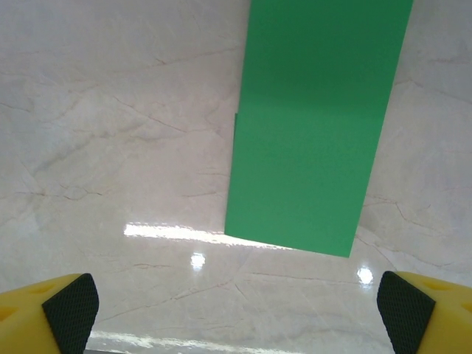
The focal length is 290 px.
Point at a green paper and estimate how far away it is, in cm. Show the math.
Pixel: (321, 58)
Edges: (240, 105), (380, 128)
Size in pixels = √((380 - 240)² + (128 - 105)²) = 142 px
Actual size ≈ 9.9 cm
Distance from the camera = focal length × actual size / size in pixels = 290 × 9.9 / 142 = 20.2 cm
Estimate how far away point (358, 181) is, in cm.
21.0
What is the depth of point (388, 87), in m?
0.19
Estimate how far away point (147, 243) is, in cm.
24.1
